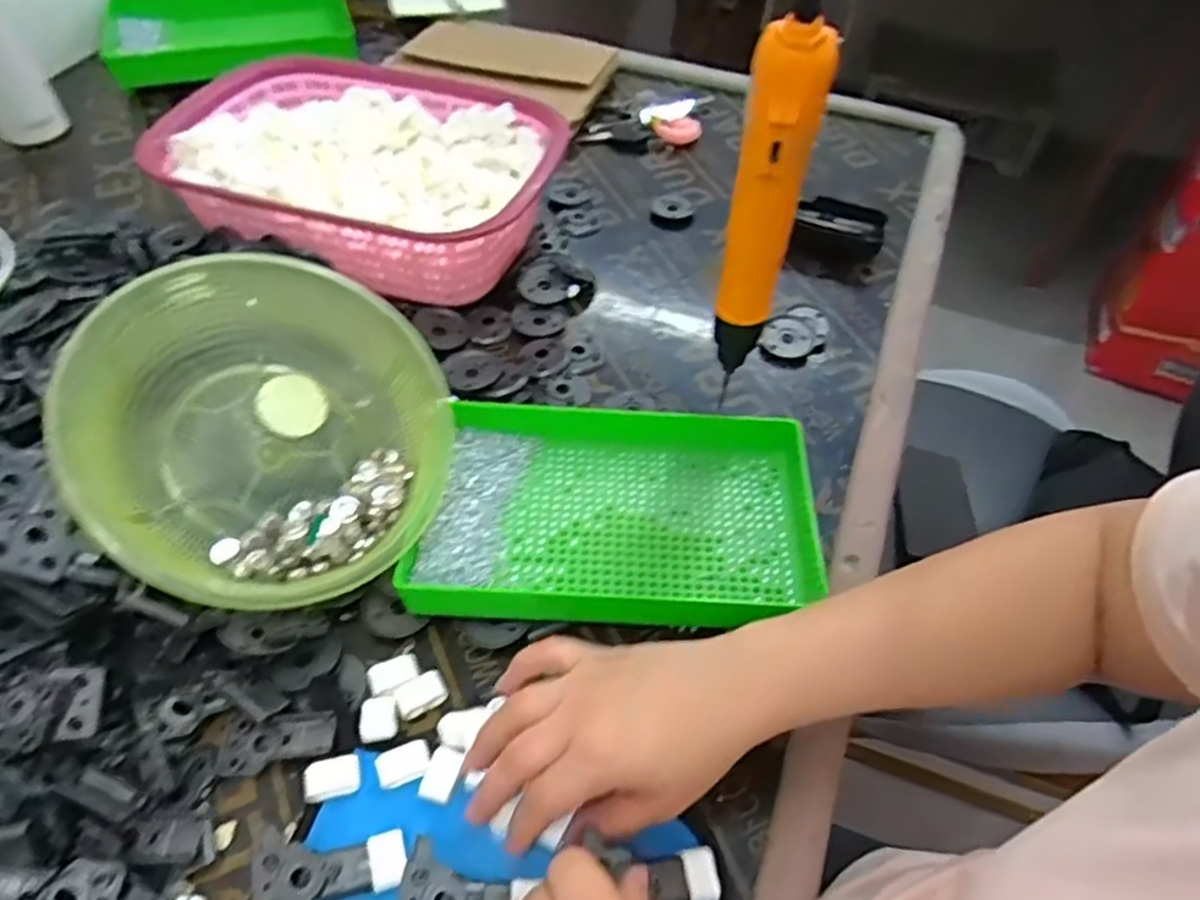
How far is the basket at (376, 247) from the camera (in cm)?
64.3
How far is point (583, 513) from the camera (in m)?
0.469
